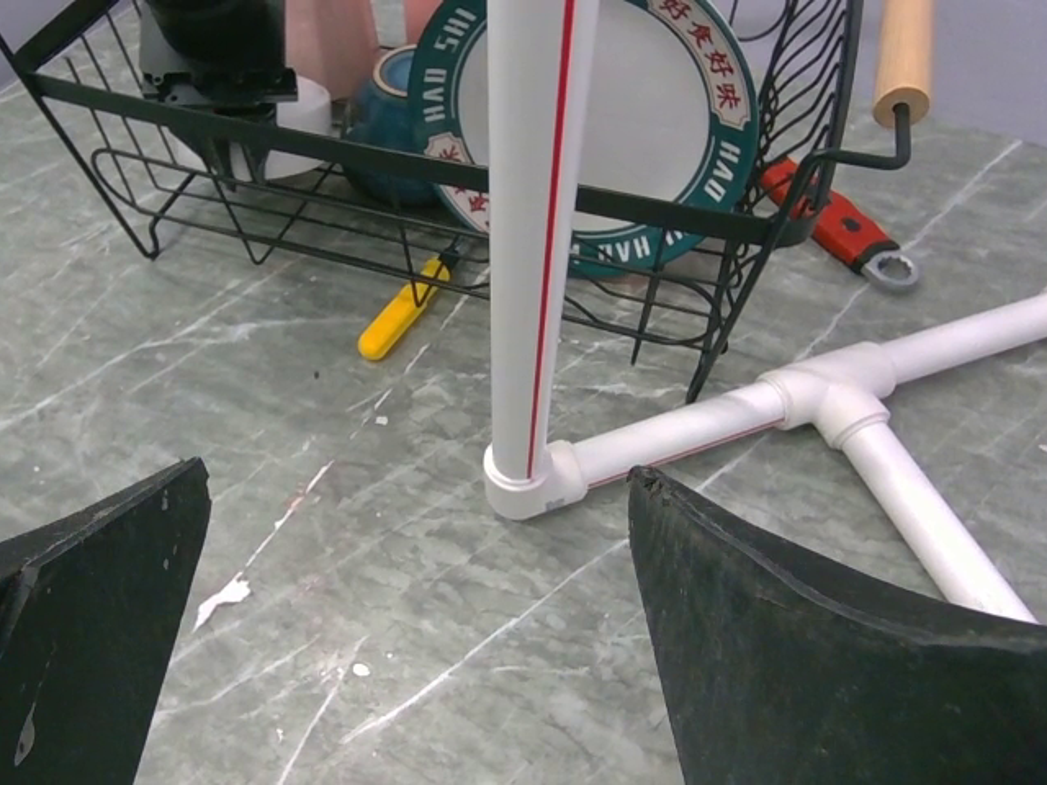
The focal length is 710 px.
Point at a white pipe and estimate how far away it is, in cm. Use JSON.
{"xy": [969, 579], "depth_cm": 32.7}
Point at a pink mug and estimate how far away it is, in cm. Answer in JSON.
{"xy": [332, 36], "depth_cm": 52.0}
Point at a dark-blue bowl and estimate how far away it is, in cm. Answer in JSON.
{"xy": [377, 123], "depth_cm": 46.1}
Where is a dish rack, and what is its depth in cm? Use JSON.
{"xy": [674, 303], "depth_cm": 45.7}
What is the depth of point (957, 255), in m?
0.47
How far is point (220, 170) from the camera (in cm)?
43.1
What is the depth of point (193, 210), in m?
0.54
